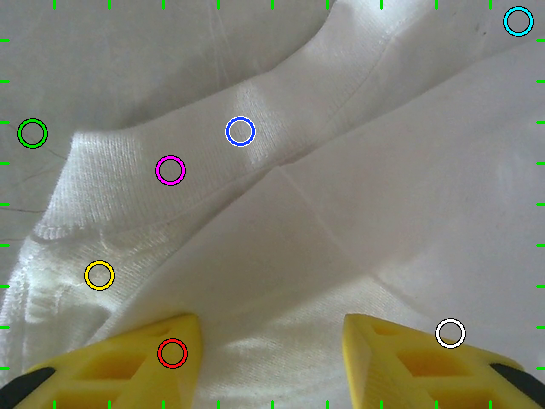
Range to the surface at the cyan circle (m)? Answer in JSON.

{"value_m": 0.141}

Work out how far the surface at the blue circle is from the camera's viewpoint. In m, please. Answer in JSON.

{"value_m": 0.090}

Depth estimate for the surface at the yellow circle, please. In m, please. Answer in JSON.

{"value_m": 0.079}

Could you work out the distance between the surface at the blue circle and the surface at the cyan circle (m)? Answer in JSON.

{"value_m": 0.139}

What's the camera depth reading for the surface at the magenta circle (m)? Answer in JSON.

{"value_m": 0.083}

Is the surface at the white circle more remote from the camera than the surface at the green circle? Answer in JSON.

{"value": true}

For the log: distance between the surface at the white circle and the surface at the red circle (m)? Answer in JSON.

{"value_m": 0.130}

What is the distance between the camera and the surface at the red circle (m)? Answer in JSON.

{"value_m": 0.073}

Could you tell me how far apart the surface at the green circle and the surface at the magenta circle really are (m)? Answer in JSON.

{"value_m": 0.030}

